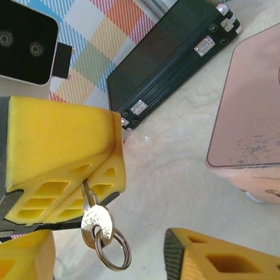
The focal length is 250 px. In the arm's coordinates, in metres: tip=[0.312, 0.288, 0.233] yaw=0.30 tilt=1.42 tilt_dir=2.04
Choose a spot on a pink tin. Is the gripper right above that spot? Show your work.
Pink tin: pixel (261, 103)
Spot straight below the gripper: (109, 242)
Gap right in the image: about 0.076 m
Gap up in the image: about 0.161 m
Image right, in the arm's axes = (cos(yaw), sin(yaw)) = (cos(0.30), sin(0.30)) = (0.955, 0.296)
Image up, in the arm's axes = (-sin(yaw), cos(yaw)) = (-0.296, 0.955)
Move = gap right * image right + gap up * image up = 0.076 * (0.955, 0.296) + 0.161 * (-0.296, 0.955) = (0.025, 0.176) m
Target = tip + move = (0.312, 0.288) + (0.025, 0.176) = (0.337, 0.464) m
Distance to move = sqrt(0.025^2 + 0.176^2) = 0.178 m
Lined up (within 0.02 m)? 0.178 >= 0.02, so no
